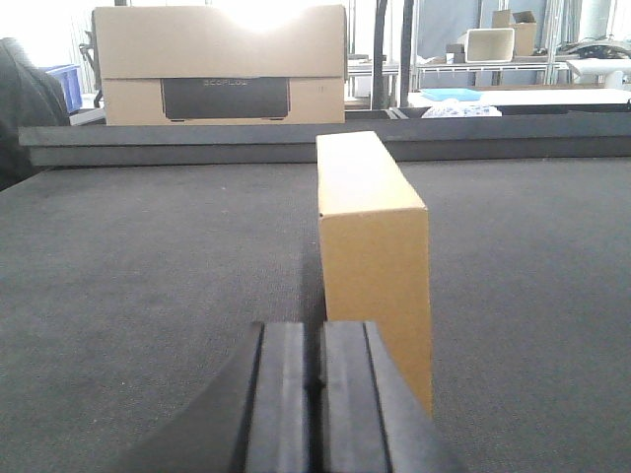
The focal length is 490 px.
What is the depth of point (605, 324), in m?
0.410
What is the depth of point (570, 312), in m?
0.429
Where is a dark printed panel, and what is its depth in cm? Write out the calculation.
Location: (226, 99)
Opposite edges: (163, 99), (288, 97)
Size in pixels = √((288 − 163)² + (99 − 97)²) = 125 px
Actual size ≈ 24.2 cm
Depth = focal length × actual size / size in pixels = 490 × 24.2 / 125 = 94.9 cm
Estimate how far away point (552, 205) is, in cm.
69.4
